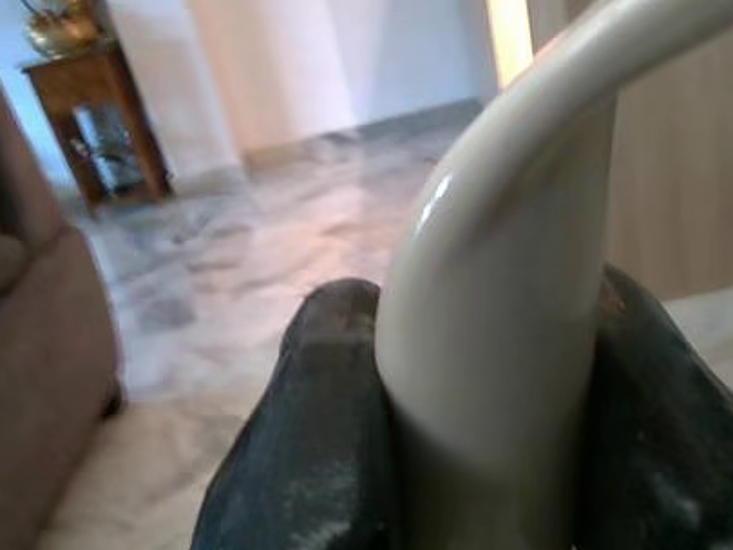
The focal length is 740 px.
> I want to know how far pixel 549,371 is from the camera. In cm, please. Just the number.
6.3
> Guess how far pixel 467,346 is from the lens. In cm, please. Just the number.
6.3
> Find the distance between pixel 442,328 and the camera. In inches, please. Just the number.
2.5
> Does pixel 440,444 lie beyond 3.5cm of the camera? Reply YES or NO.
YES
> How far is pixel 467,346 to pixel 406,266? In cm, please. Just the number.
0.9
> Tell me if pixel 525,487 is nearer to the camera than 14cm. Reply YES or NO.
YES
